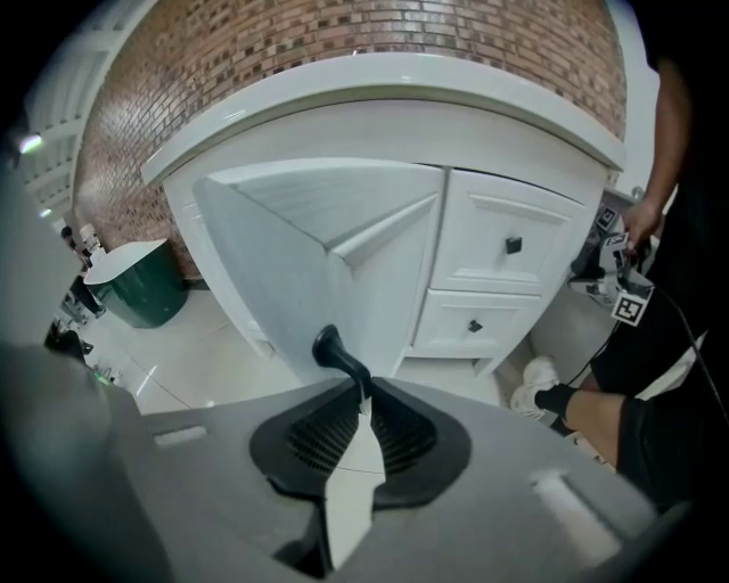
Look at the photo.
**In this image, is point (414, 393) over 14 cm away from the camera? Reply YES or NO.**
NO

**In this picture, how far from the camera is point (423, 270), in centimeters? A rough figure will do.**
Close to 31 cm.

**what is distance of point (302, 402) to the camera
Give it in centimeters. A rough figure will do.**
Depth: 7 cm.

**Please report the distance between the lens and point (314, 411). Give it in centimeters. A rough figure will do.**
Depth: 7 cm.

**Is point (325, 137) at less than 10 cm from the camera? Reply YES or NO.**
NO

